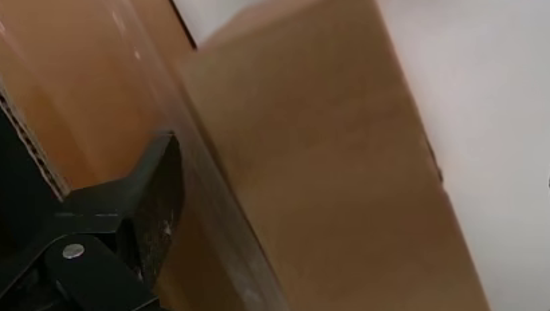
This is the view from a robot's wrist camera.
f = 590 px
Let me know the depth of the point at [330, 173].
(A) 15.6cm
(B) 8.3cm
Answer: (A) 15.6cm
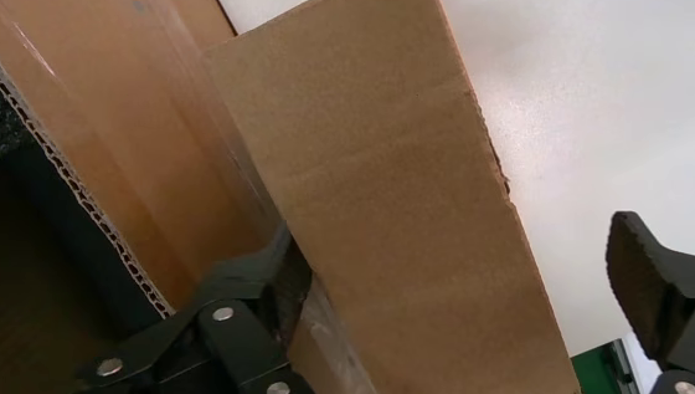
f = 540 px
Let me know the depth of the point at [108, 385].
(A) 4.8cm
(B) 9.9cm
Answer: (B) 9.9cm
